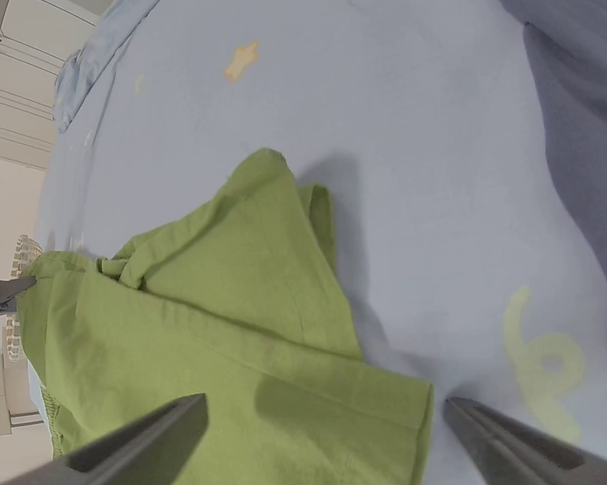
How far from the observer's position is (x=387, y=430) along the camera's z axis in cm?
7.4

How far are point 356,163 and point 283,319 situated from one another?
0.07 m

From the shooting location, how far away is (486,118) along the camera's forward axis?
0.264 ft

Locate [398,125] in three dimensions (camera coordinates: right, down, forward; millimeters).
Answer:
(35, -45, 99)

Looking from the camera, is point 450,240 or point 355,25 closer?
point 450,240

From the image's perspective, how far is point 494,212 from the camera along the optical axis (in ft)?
0.25

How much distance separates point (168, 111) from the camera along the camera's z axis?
8.64 inches

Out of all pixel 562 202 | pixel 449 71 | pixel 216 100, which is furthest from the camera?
pixel 216 100

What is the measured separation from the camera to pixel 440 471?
6.6 centimetres

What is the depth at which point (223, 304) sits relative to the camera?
0.12m

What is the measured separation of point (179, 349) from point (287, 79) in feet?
0.51

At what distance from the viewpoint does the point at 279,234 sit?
0.334 ft

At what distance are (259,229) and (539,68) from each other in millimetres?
119

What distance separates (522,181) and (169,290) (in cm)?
16.7

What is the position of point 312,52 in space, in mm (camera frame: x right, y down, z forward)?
(3, -102, 134)

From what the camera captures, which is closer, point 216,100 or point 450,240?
point 450,240

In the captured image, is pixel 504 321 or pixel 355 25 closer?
pixel 504 321

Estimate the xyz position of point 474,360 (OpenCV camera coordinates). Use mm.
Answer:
(51, 35, 70)

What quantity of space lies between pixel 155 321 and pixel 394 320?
0.14 m

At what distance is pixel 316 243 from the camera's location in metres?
0.09

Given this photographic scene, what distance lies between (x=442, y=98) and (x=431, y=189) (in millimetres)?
38

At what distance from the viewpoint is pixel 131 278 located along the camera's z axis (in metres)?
0.16

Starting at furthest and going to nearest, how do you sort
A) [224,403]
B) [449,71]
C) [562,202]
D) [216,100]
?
[216,100]
[224,403]
[449,71]
[562,202]
